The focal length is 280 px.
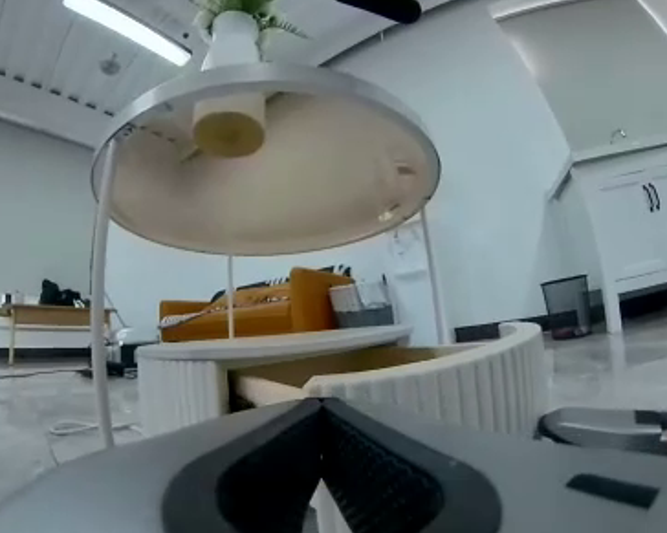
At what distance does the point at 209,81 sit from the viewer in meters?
0.207

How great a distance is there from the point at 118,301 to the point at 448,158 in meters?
3.473

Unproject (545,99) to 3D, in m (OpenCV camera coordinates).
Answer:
(1.433, -1.106, 1.447)

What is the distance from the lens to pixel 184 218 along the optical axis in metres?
0.470

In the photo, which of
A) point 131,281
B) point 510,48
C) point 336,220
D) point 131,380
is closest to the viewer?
point 336,220

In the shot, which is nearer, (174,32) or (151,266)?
(174,32)

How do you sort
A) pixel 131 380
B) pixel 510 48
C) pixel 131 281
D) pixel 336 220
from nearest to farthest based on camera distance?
pixel 336 220 < pixel 131 380 < pixel 510 48 < pixel 131 281

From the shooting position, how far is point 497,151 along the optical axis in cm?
159.8

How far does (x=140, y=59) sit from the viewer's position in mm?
1986

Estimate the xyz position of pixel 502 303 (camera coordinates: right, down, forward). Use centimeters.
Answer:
(101.2, 22.0, 151.9)

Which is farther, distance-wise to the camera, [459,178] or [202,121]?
[459,178]

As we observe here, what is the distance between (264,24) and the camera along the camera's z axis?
0.359 m

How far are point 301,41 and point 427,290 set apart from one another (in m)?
2.561

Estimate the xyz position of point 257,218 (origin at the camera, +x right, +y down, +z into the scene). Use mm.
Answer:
(-153, -96, 539)

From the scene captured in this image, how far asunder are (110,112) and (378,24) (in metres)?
3.161

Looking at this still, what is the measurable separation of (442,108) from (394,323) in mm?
1559

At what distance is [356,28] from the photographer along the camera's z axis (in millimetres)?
2057

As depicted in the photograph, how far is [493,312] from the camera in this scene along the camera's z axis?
1.543 metres

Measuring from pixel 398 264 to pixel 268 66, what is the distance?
56.47 inches

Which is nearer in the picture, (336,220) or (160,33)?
(336,220)

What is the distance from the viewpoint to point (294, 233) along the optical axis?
60.5 cm

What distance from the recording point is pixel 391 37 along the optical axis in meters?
2.043

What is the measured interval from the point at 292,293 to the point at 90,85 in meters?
3.261
